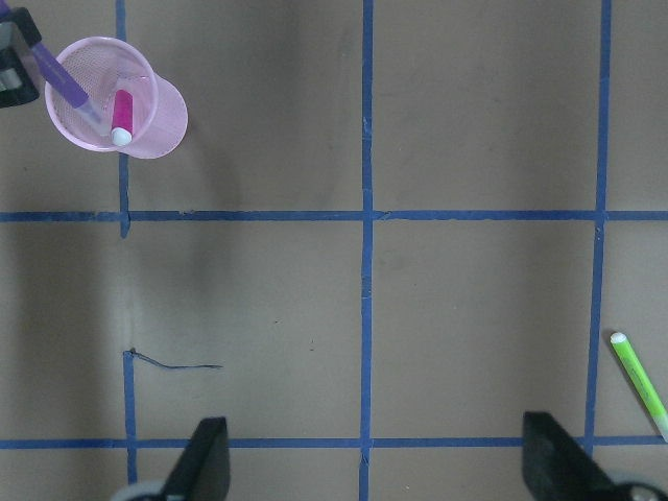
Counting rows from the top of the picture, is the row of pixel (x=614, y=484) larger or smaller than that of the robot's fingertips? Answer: larger
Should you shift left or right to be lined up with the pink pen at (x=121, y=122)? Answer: left
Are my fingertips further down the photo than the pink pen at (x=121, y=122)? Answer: yes
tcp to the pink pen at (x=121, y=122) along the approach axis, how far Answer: 25.3 cm
